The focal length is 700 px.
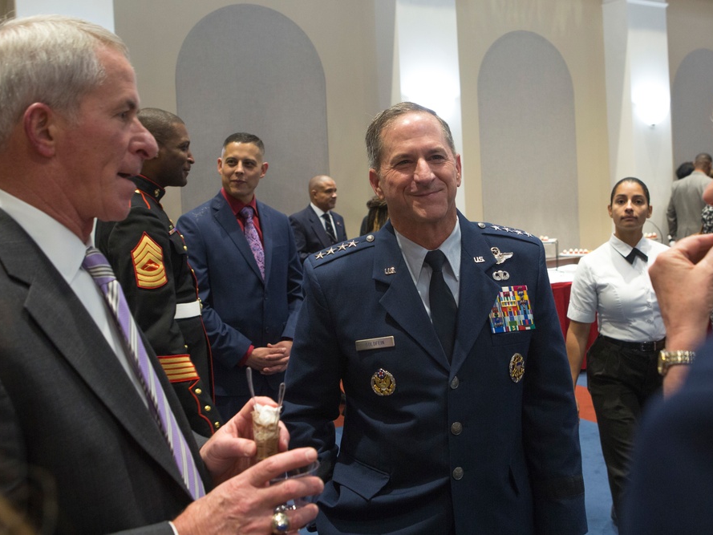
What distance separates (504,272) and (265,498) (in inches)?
40.7

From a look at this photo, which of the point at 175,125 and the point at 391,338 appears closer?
the point at 391,338

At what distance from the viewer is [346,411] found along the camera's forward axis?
1893 mm

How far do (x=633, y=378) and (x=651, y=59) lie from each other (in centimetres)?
783

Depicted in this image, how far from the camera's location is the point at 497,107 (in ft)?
30.7

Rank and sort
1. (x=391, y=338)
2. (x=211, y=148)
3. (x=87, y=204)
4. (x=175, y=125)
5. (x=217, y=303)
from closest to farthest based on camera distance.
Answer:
(x=87, y=204) → (x=391, y=338) → (x=175, y=125) → (x=217, y=303) → (x=211, y=148)

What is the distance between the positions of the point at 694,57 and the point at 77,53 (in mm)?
11910

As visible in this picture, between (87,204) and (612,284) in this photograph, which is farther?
(612,284)

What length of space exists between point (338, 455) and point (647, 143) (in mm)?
9114

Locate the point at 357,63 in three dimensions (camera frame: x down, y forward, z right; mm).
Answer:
(-2453, 8446, 11)

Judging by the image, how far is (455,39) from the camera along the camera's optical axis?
26.6 ft

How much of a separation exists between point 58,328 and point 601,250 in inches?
121

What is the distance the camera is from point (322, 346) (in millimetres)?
1830

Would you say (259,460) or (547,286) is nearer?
(259,460)

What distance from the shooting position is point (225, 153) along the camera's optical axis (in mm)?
4017

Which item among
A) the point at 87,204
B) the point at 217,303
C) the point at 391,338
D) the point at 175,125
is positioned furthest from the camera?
the point at 217,303

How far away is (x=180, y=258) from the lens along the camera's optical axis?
262 centimetres

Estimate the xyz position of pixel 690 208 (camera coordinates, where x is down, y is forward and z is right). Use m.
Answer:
(-0.79, 9.33, 4.46)

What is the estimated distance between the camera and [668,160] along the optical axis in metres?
9.92

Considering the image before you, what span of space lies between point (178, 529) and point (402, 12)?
7.45 meters

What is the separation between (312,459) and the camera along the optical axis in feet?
3.53

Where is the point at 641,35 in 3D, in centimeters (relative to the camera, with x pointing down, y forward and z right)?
(-321, 967, 395)

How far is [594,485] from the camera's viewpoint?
408 centimetres
